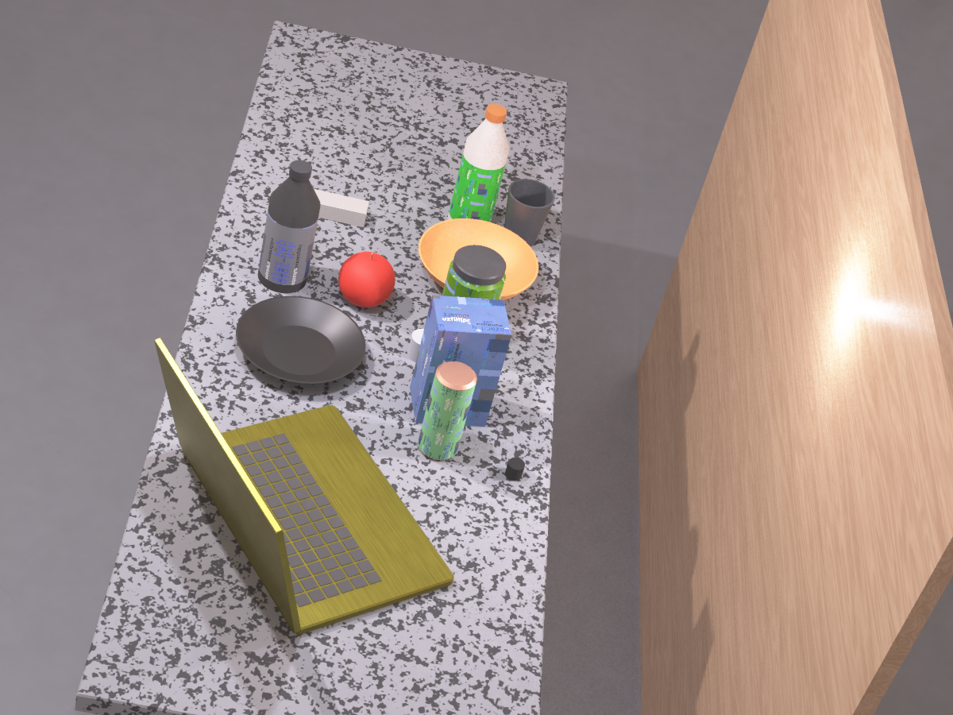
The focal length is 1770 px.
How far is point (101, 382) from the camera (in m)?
3.162
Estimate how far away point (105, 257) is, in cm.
341.8
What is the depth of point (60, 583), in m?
2.810
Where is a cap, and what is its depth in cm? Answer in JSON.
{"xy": [515, 469], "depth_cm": 229.3}
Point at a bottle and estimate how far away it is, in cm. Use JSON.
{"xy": [481, 168], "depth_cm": 259.9}
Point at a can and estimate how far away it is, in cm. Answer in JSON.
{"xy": [447, 410], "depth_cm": 224.4}
